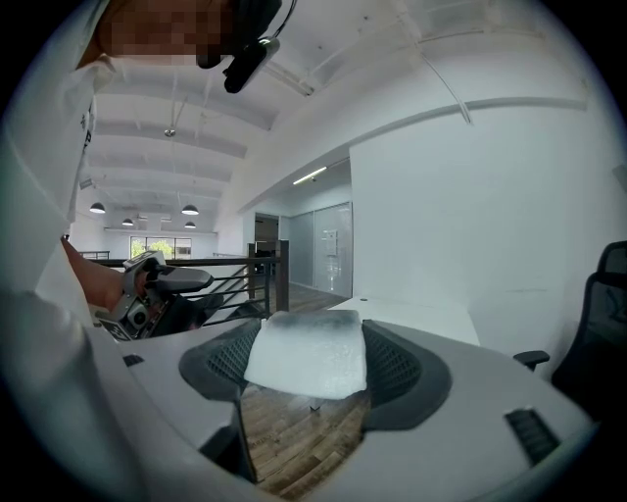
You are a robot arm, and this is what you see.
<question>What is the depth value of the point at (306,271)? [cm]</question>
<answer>520.2 cm, roughly.</answer>
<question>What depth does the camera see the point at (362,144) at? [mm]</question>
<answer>Somewhere near 1184 mm.</answer>
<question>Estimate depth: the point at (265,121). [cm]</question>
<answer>Roughly 238.2 cm from the viewpoint.</answer>
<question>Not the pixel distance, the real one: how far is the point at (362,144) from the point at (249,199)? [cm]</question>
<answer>Looks like 282.1 cm.</answer>
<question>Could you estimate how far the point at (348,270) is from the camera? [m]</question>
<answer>About 3.924 m.</answer>
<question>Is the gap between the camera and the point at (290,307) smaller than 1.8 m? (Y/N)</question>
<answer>N.</answer>
